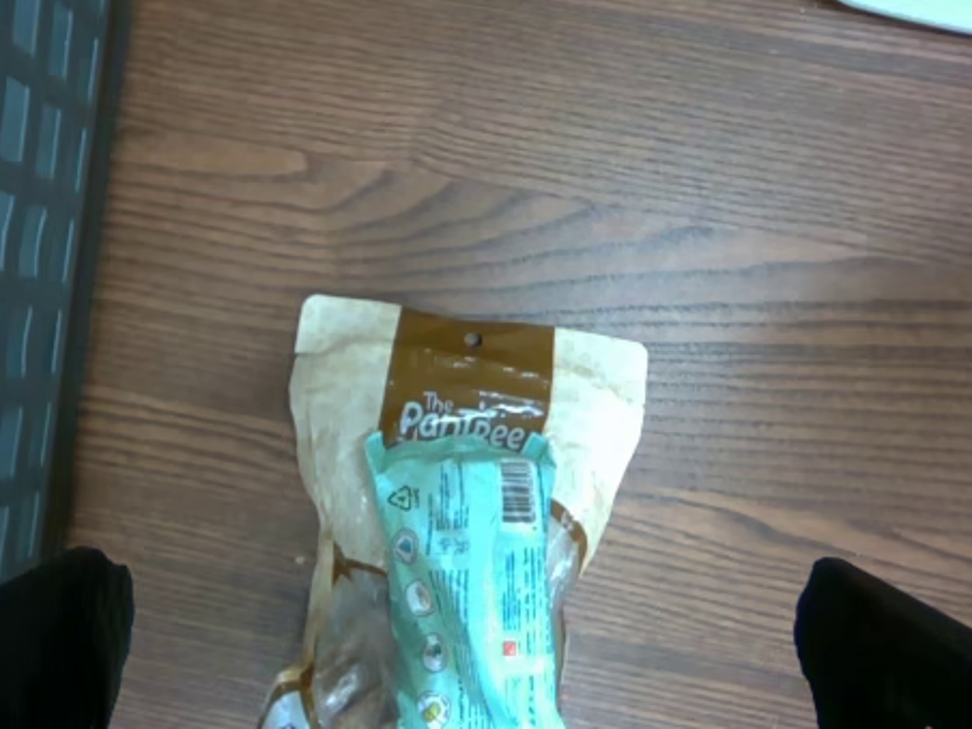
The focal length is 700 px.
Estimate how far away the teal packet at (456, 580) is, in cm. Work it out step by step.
Real size ≈ 6.0 cm
Opposite edges: (390, 583), (547, 578)
Size in pixels = √((547 − 390)² + (583 − 578)²) = 157 px
Distance = focal length × real size ÷ size in pixels = 700 × 6.0 ÷ 157 = 26.8 cm
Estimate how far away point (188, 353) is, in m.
0.318
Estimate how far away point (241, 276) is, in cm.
31.8
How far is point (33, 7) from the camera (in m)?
0.227
